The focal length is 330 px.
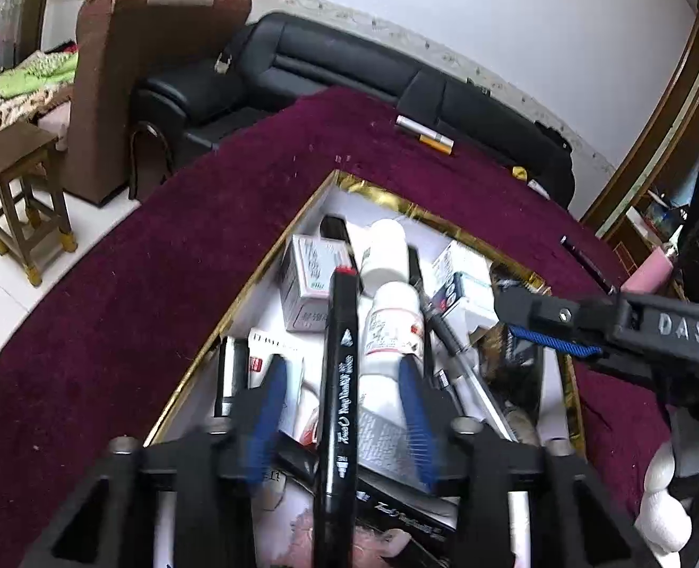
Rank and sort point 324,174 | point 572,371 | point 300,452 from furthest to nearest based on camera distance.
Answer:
point 324,174 → point 572,371 → point 300,452

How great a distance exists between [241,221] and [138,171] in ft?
3.942

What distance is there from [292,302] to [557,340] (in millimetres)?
142

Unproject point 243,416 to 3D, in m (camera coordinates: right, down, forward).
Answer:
(-0.030, 0.038, 0.083)

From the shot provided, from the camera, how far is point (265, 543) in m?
0.099

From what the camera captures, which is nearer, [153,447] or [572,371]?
[153,447]

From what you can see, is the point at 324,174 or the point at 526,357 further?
the point at 324,174

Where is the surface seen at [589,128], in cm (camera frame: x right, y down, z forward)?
(137.0, -87.5, 131.5)

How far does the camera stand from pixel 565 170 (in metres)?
1.352

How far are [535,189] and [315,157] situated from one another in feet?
1.948

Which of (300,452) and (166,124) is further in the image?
(166,124)

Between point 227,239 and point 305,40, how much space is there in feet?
4.594

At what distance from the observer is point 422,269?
0.861 ft

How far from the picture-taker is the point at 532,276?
0.268 meters

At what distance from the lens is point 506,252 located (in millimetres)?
365

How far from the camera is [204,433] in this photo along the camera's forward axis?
0.073 metres

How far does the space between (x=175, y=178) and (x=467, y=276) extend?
0.772 ft

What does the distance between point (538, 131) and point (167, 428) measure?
1.810 m

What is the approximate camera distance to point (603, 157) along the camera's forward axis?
4.580ft

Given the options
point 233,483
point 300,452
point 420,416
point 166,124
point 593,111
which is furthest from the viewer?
point 593,111

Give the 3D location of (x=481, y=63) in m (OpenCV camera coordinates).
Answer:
(0.671, -1.101, 1.268)

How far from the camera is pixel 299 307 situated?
15.9 centimetres

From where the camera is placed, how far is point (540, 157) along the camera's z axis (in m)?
1.343
